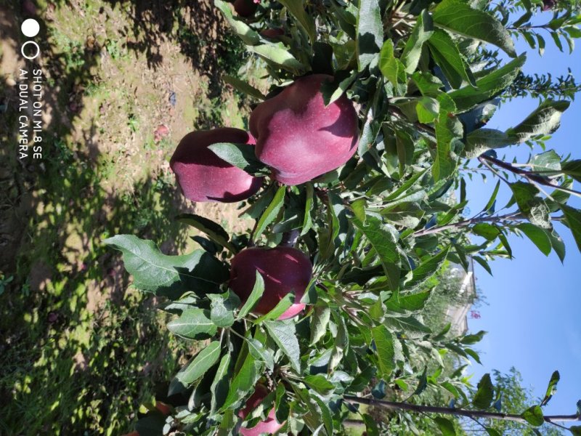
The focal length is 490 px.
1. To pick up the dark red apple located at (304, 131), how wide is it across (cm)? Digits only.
7.5
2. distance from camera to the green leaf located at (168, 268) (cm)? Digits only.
38.4
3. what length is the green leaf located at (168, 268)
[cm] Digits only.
9.9
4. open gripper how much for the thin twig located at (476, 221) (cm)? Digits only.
0.5
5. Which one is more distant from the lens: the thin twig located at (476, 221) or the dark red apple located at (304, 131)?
thin twig
